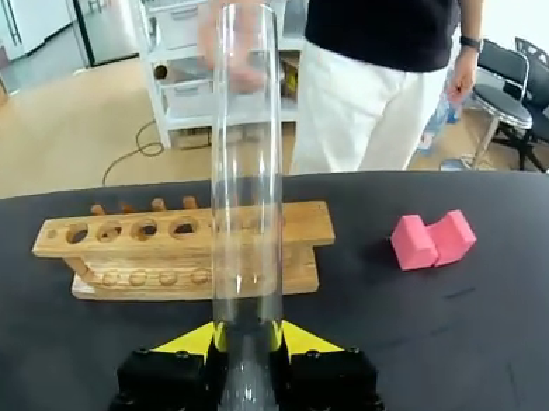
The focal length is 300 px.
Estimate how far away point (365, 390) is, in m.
0.067
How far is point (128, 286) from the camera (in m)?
0.253
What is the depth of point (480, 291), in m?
0.249
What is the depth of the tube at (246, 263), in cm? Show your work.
Real span ≈ 2.2 cm
Edge pixels: (212, 263), (281, 263)
Span in the image = 281 − 212 = 69 px
Depth = focal length × real span / span in the image = 300 × 2.2 / 69 = 9.6 cm
